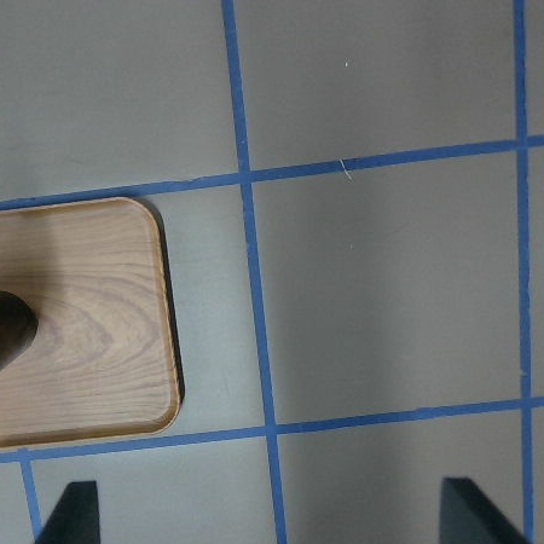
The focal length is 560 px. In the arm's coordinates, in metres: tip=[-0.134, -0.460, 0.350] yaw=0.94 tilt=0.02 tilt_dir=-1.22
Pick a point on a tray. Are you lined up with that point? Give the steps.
Tray: at (96, 375)
Spot straight below the gripper: (242, 305)
Error right in the picture ≈ -0.139 m
Error up in the picture ≈ -0.064 m
Picture right, in the arm's axes = (cos(yaw), sin(yaw)) = (cos(0.94), sin(0.94)) = (0.590, 0.808)
Picture up, in the arm's axes = (-sin(yaw), cos(yaw)) = (-0.808, 0.590)
Move = error right × picture right + error up × picture up = -0.139 × (0.590, 0.808) + (-0.064) × (-0.808, 0.590) = (-0.030, -0.150) m
Goal = tip + move = (-0.134, -0.460) + (-0.030, -0.150) = (-0.164, -0.610) m
Distance to move = √((-0.030)² + (-0.150)²) = 0.153 m
Lined up (within 0.02 m)? 0.153 ≥ 0.02, so no
